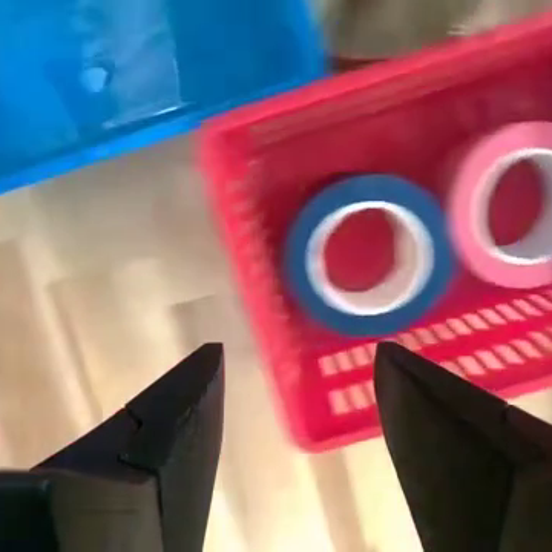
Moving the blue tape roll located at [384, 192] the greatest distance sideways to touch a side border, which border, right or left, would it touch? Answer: left
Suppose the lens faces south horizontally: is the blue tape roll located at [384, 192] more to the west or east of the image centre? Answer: west
